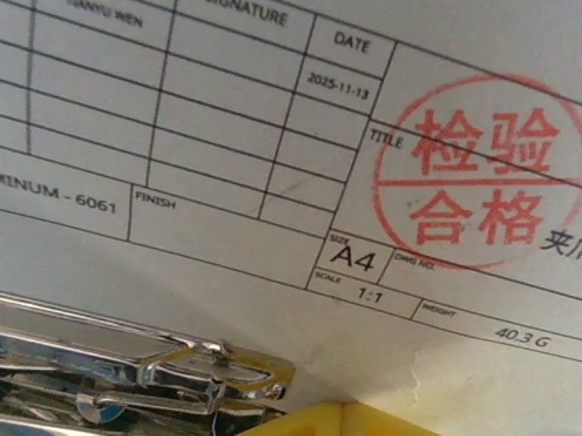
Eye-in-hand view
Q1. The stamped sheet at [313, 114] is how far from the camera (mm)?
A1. about 64 millimetres

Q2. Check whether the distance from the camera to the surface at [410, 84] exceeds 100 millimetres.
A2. no

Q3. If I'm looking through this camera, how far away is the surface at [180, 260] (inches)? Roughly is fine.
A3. about 3 inches

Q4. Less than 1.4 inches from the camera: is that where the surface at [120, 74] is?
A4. no

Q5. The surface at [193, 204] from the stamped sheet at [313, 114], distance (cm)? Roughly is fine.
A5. about 2 centimetres

